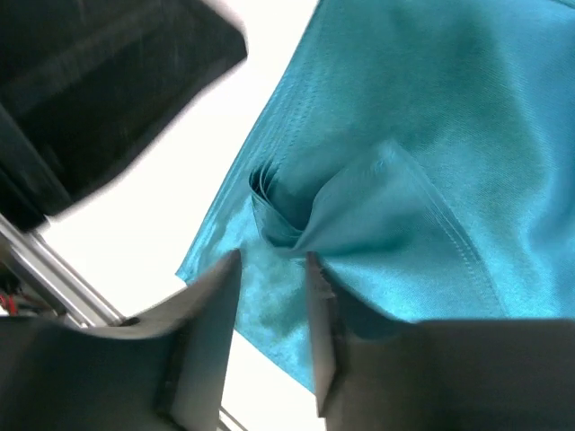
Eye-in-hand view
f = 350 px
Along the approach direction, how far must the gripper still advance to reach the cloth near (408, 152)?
40 millimeters
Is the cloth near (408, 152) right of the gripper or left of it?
right
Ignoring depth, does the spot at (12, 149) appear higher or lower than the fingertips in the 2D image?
higher
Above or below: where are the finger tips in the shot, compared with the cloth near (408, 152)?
below
